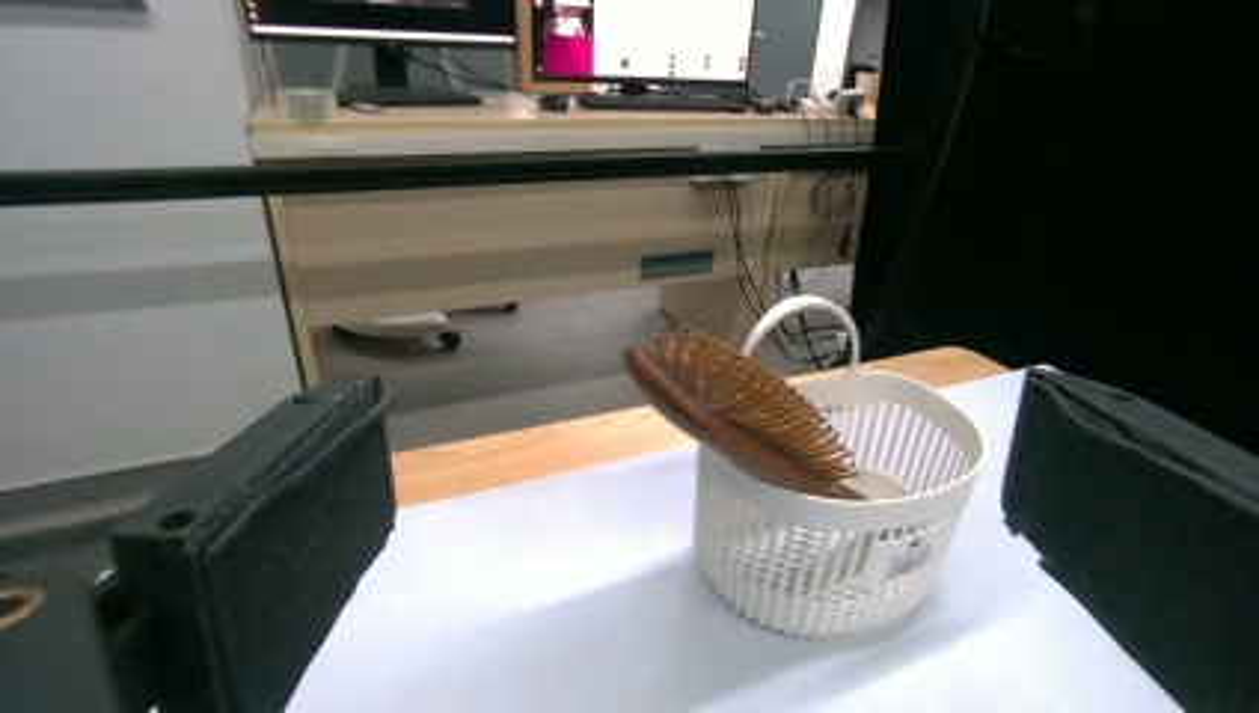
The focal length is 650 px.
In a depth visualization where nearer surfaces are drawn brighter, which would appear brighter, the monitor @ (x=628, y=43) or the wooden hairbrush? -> The wooden hairbrush
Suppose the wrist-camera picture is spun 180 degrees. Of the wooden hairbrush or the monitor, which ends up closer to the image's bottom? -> The monitor
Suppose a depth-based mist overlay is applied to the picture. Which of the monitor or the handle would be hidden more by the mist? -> The monitor
